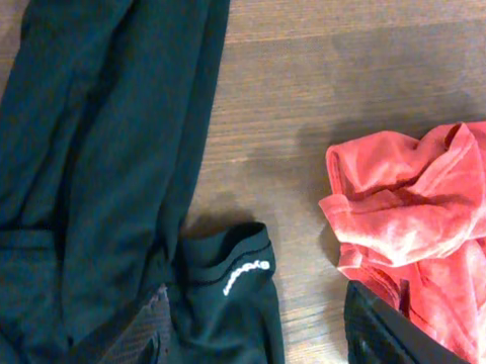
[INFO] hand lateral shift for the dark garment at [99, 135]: 12 centimetres to the left
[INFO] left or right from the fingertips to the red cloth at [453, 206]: Right
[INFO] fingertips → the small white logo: 19 centimetres
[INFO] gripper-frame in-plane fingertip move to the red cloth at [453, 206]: 15 centimetres to the right and 5 centimetres down
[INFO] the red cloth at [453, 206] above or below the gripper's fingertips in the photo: Above
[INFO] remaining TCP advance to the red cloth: 14 centimetres
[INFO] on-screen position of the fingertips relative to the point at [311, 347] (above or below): Above
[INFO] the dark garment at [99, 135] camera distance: 25 centimetres
